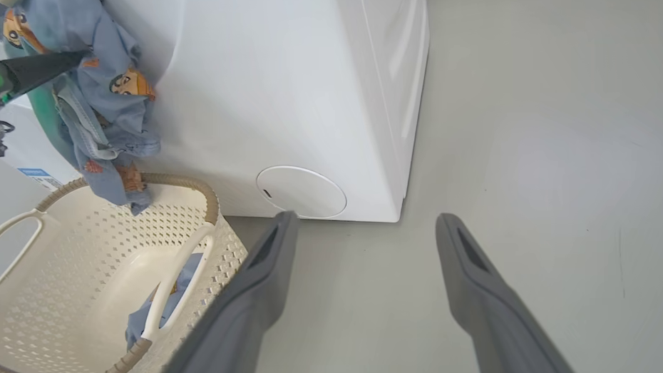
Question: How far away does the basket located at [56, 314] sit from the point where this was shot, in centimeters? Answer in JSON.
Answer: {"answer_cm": 49.3}

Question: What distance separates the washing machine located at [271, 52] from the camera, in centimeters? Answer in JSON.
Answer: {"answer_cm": 26.2}

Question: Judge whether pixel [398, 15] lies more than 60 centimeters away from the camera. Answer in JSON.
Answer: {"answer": false}

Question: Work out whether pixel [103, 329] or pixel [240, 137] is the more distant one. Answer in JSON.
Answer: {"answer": "pixel [103, 329]"}

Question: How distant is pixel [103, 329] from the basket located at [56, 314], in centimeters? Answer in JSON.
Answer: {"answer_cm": 6.2}

